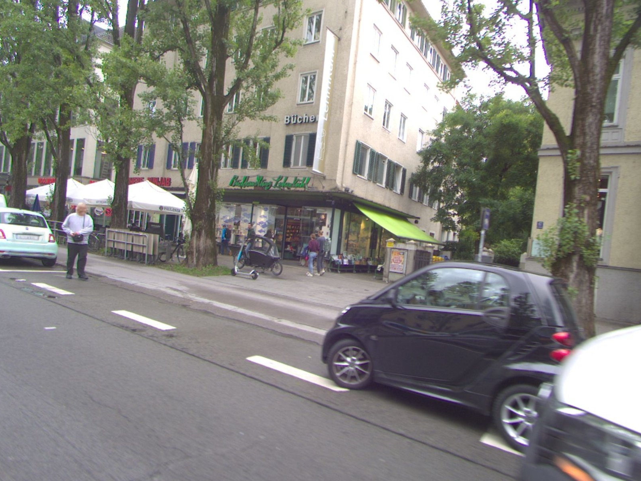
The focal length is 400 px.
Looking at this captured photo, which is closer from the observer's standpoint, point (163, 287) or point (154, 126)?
point (163, 287)

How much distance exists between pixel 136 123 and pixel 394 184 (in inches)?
601

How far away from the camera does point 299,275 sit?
52.3ft

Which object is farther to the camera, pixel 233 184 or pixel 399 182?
pixel 399 182

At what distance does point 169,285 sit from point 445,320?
27.4 ft

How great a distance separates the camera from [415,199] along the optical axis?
1054 inches

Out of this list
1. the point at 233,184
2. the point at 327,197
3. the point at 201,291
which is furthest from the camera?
the point at 233,184

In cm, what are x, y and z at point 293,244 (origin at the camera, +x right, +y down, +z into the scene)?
(-159, 22, 2343)

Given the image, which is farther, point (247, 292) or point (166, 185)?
point (166, 185)

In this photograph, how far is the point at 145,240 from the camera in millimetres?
14654

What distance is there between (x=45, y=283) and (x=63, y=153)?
14.5m

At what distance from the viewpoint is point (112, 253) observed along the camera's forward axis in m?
16.0

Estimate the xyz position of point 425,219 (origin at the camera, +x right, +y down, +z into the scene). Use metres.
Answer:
(7.69, -1.50, 28.56)

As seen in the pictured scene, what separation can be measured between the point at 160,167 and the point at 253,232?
12.1 m

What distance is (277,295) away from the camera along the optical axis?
34.0ft

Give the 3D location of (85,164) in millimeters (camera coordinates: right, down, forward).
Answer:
(-18899, -5842, 33416)

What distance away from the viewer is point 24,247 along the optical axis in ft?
36.2

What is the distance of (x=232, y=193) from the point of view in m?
23.1

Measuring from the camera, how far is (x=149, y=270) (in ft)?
42.2

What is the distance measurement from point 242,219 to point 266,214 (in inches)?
96.6

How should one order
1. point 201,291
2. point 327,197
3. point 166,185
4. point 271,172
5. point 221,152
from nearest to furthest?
point 201,291 < point 221,152 < point 327,197 < point 271,172 < point 166,185

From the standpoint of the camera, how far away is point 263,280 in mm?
13116

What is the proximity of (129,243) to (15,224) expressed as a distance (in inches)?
160
